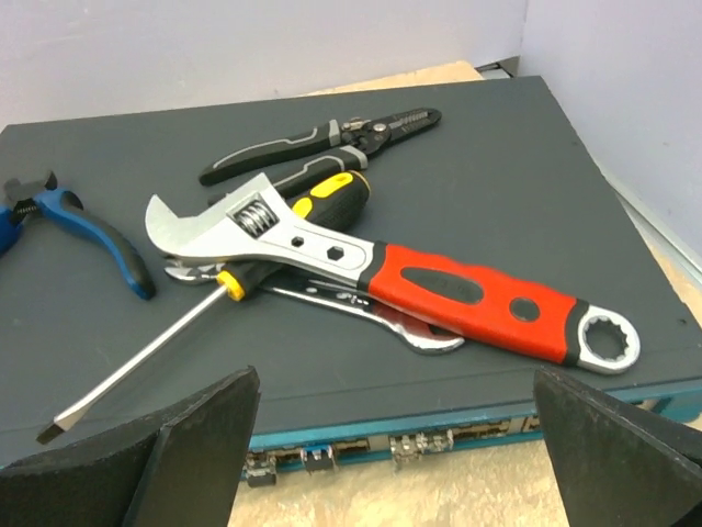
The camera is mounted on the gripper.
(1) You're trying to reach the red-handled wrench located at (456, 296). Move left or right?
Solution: Right
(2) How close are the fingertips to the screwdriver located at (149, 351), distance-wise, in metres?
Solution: Roughly 0.137 metres
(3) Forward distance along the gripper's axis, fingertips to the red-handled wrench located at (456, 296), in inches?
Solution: Roughly 2.9 inches
